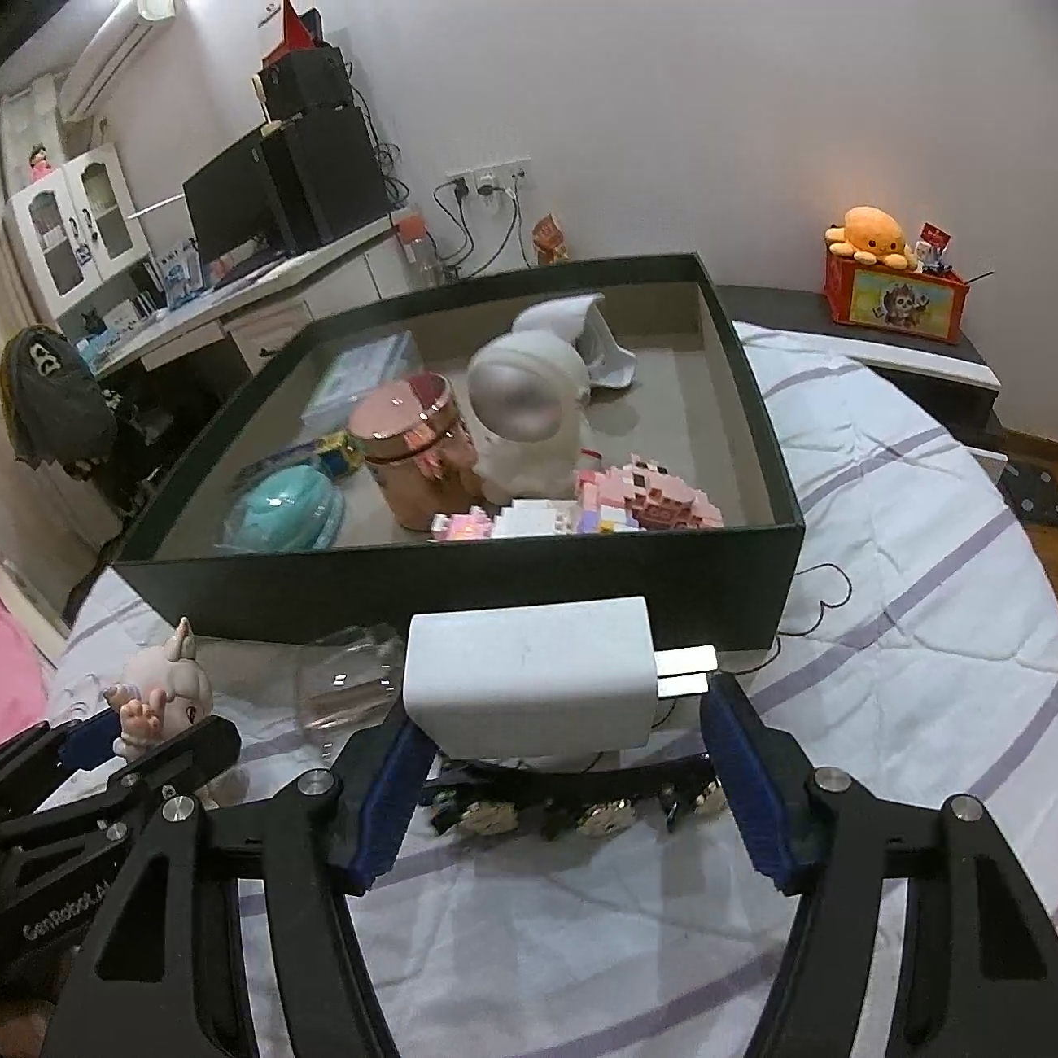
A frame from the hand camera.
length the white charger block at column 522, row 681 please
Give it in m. 0.048 m
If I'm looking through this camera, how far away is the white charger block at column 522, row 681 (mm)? 90 mm
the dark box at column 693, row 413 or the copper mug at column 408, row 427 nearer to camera the copper mug
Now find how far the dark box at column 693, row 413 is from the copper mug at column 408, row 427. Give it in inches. 5.4 in
